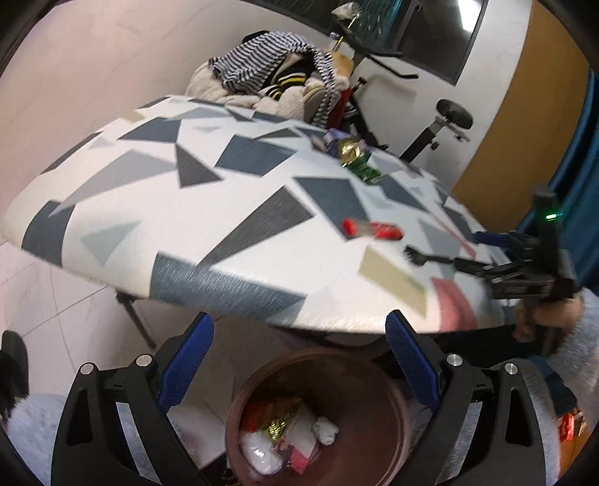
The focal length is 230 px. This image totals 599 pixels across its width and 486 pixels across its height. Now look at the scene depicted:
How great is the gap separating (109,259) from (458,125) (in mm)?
1251

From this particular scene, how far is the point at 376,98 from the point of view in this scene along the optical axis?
1199 mm

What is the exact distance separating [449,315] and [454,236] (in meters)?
0.21

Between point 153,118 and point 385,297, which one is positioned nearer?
point 385,297

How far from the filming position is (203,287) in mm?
153

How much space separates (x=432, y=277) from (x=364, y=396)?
238 millimetres

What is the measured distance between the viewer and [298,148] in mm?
400

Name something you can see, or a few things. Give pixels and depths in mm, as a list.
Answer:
- brown bin [374, 378]: 300 mm

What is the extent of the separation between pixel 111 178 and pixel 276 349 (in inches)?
23.37

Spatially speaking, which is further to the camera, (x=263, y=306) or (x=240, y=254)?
(x=240, y=254)

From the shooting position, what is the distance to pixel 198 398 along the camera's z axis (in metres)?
0.45

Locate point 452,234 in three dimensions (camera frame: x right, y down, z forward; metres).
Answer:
(0.291, -0.026, 0.360)

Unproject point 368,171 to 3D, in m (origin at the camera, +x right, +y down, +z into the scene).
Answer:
(0.126, -0.136, 0.378)

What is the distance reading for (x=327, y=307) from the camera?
175mm

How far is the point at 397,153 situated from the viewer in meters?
1.26

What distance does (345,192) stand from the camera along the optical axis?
0.32 meters

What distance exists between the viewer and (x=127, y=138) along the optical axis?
26.3cm

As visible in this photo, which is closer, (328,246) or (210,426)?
(328,246)
